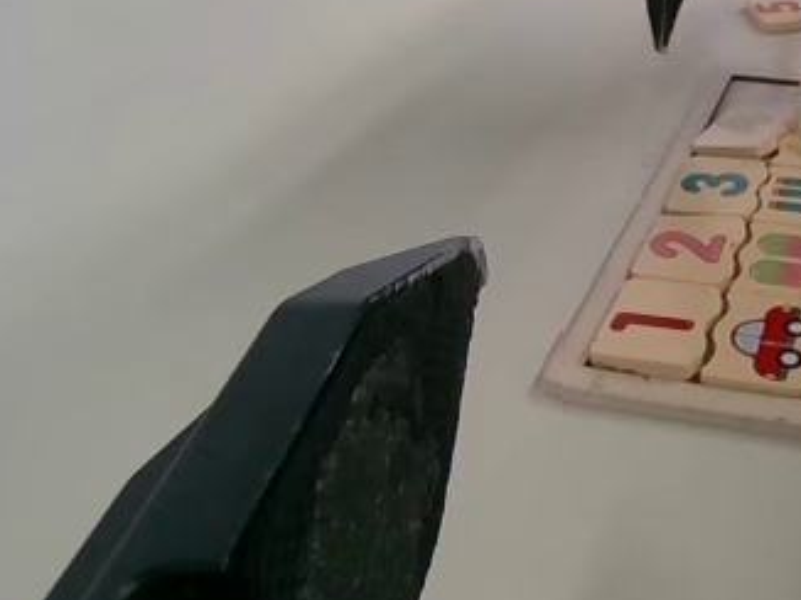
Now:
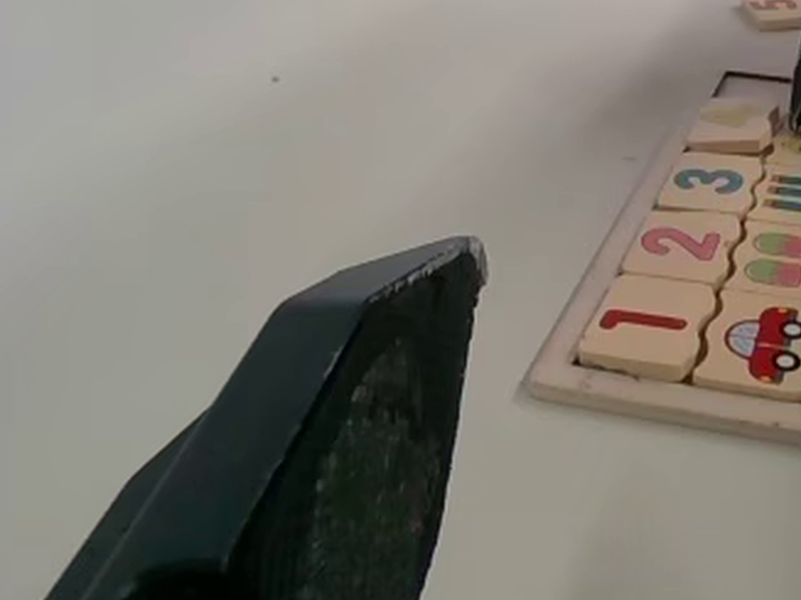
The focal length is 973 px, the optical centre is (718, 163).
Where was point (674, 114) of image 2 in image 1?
[681, 119]
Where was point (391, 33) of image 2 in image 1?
[405, 45]
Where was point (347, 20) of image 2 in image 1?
[362, 34]
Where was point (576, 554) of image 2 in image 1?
[588, 547]
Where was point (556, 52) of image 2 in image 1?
[565, 61]
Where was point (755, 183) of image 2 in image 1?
[760, 185]
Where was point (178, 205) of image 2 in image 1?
[203, 219]
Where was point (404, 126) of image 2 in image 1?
[418, 137]
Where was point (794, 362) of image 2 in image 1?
[798, 359]
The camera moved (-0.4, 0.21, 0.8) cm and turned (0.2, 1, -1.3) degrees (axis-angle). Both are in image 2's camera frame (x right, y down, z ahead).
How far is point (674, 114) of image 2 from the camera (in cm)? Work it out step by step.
Same point in image 1: (681, 119)
Lens distortion: small
With the camera's turn undone = (681, 119) rotated by (-0.2, -1, 1.3) degrees = (665, 121)
Parallax in x = 665 - 674 = -9 px, too small to triangulate
Estimated depth ≈ 35.6 cm
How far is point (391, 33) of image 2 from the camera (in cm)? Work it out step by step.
Same point in image 1: (405, 45)
Lens distortion: small
With the camera's turn undone = (405, 45) rotated by (-0.2, -1, 1.3) degrees = (389, 40)
Parallax in y = 40 - 33 = 7 px, too small to triangulate
Estimated depth ≈ 41.2 cm
